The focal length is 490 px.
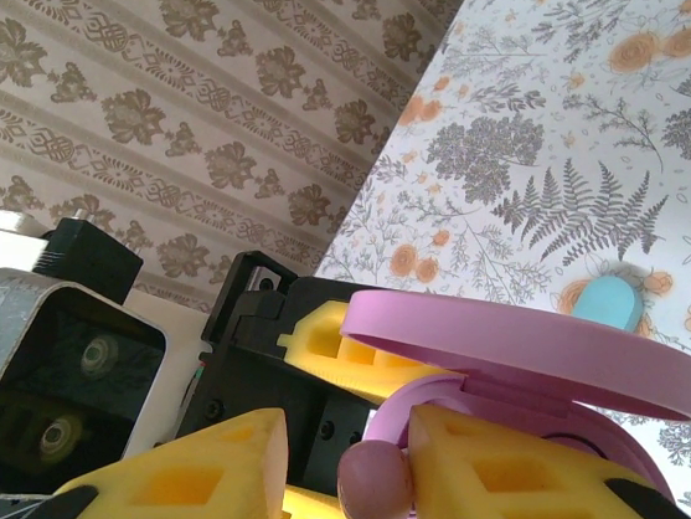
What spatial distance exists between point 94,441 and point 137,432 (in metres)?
0.027

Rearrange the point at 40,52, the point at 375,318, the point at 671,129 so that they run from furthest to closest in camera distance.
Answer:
the point at 40,52
the point at 671,129
the point at 375,318

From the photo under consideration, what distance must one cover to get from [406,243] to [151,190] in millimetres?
330

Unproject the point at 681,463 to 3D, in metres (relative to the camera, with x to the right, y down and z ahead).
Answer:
(0.220, 0.134, 0.319)

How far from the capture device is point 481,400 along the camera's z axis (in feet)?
0.317

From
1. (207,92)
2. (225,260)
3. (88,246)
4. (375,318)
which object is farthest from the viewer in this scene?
(225,260)

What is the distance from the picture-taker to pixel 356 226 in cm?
65.9

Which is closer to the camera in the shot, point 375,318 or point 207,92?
point 375,318

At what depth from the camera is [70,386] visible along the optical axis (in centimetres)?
10.4

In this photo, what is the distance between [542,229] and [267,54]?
1.345 ft

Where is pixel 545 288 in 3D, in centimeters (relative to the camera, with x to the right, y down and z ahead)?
(17.7, 2.6, 42.9)

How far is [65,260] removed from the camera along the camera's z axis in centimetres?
11.2

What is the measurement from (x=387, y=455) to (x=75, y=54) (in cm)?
59.0

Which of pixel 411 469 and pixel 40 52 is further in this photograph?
pixel 40 52

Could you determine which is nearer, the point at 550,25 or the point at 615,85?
the point at 615,85

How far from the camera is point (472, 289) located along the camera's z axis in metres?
0.487

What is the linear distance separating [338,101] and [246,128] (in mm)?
142

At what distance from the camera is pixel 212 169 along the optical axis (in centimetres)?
64.4

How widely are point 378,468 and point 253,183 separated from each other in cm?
62.6

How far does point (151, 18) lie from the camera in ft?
1.777

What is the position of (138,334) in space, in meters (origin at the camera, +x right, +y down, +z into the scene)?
(-0.051, 0.018, 0.119)

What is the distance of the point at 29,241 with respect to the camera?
118 mm

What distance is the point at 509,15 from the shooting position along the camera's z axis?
57.2 centimetres
